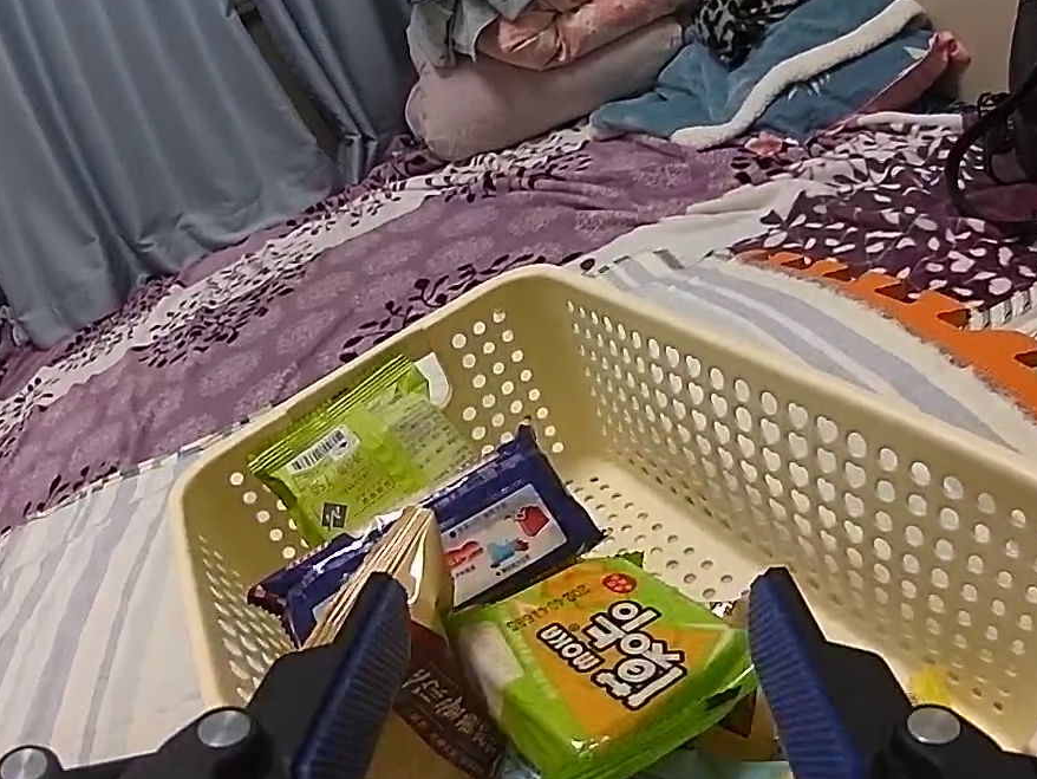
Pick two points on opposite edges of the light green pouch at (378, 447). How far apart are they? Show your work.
True span ≈ 7.0 cm
Endpoints: (289, 508), (438, 407)
Span in the image = √((438 − 289)² + (508 − 407)²) = 180 px
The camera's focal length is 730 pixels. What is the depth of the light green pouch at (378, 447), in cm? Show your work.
Depth = focal length × true span ÷ span in the image = 730 × 7.0 ÷ 180 = 28.4 cm
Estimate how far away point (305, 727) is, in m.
0.074
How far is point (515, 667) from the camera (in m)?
0.170
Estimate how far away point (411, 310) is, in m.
0.859
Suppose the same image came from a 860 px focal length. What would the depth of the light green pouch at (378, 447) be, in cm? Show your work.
Depth = focal length × true span ÷ span in the image = 860 × 7.0 ÷ 180 = 33.4 cm
